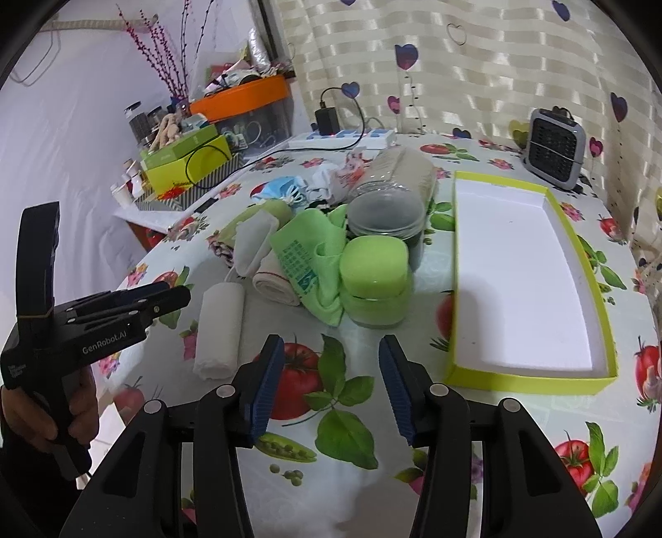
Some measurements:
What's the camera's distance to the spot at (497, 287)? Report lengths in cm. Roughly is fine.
20
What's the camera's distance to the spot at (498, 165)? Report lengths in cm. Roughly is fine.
37
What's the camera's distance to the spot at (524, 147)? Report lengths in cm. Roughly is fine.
40
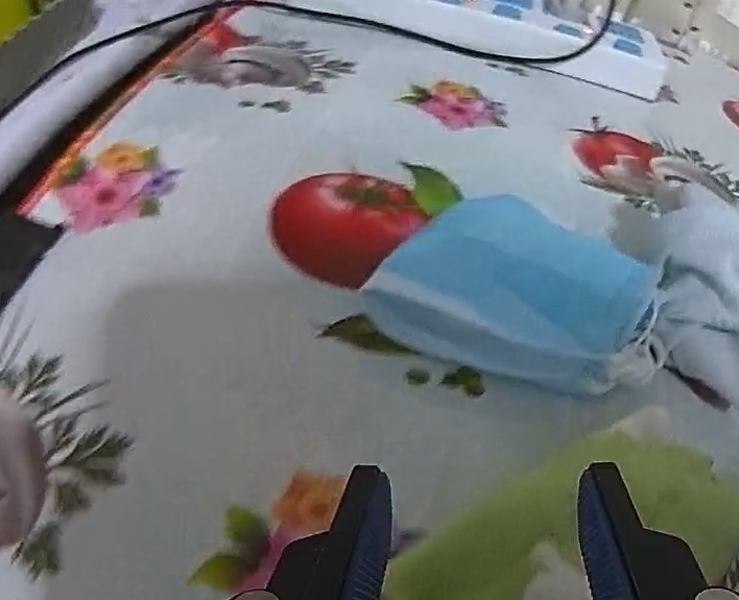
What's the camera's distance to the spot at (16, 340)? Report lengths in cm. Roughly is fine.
19
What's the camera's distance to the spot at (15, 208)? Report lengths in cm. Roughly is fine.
24
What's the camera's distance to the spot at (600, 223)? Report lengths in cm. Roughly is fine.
28
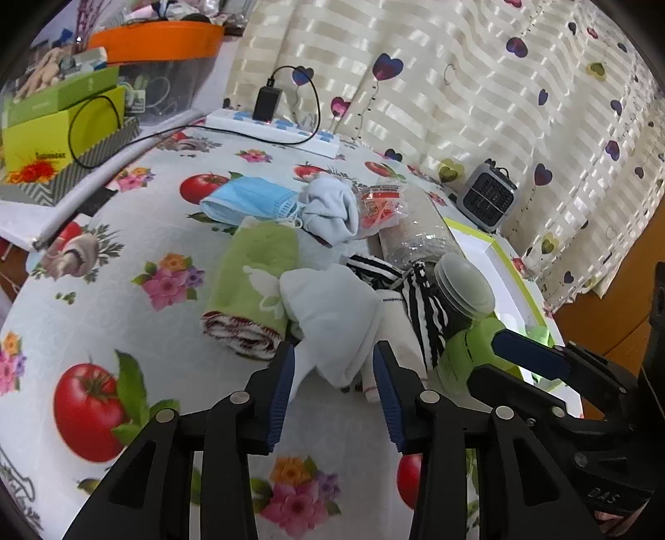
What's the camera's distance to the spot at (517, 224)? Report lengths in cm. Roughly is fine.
60
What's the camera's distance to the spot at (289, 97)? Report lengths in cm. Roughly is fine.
44
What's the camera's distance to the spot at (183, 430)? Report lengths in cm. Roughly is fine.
6
